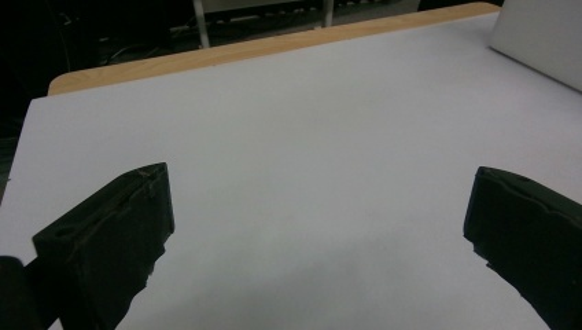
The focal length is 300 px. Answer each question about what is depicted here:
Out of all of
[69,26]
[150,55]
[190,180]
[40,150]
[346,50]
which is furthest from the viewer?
[150,55]

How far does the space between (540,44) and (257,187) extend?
38.1 centimetres

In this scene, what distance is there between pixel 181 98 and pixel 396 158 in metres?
0.224

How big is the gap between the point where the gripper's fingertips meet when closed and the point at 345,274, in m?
0.097

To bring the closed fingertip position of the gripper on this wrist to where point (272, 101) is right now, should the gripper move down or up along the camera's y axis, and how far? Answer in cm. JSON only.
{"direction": "up", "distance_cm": 7.4}

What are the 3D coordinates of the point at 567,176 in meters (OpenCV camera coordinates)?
(0.230, 0.010, 0.244)

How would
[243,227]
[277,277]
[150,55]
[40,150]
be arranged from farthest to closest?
[150,55] → [40,150] → [243,227] → [277,277]

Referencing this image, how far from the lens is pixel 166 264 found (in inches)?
7.31

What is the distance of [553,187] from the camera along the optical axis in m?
0.236

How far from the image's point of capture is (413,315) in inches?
6.58

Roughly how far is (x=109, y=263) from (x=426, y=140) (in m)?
0.270

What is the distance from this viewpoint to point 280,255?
19.2 centimetres

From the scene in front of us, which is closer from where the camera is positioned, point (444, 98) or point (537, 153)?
point (537, 153)

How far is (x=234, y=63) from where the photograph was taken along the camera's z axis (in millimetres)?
372

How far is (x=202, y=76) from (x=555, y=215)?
0.346 metres

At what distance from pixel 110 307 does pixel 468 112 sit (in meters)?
0.341

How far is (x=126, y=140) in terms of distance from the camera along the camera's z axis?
0.267 metres

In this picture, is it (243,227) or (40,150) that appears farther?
(40,150)

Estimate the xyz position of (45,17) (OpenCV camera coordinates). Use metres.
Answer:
(-0.839, -0.508, 1.017)

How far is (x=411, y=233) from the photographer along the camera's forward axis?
0.674ft

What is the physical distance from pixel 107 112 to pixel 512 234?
33.3 centimetres

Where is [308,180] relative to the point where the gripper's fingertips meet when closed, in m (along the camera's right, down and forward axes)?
(0.004, 0.006, 0.125)

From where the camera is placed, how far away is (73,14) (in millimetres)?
1480

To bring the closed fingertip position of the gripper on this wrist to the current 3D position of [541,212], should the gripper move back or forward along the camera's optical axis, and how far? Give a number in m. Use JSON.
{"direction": "back", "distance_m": 0.045}

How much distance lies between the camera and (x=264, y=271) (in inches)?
7.25

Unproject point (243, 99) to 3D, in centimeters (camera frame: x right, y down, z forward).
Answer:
(-4.9, -6.9, 31.6)

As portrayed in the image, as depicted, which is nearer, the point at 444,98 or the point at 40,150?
the point at 40,150
